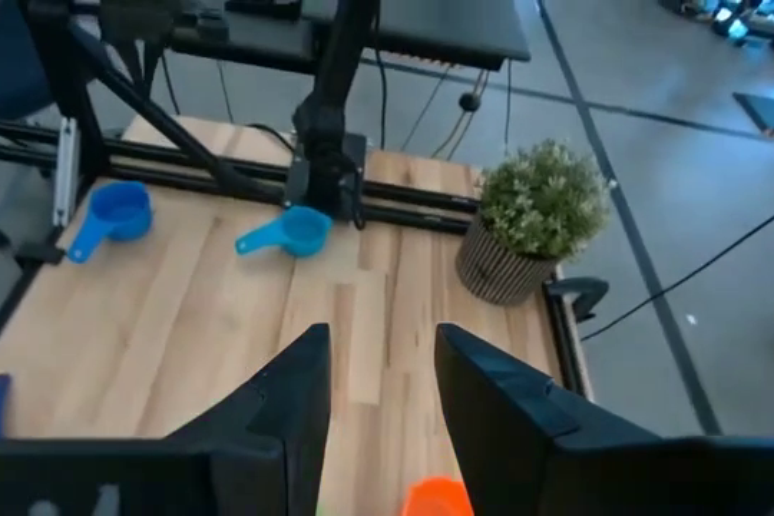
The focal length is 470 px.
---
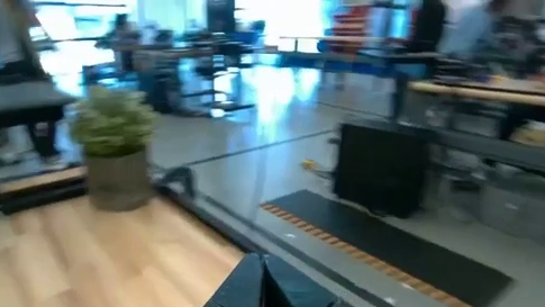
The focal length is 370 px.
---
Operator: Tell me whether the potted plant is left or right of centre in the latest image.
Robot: Left.
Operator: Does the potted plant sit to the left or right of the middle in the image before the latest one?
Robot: Right.
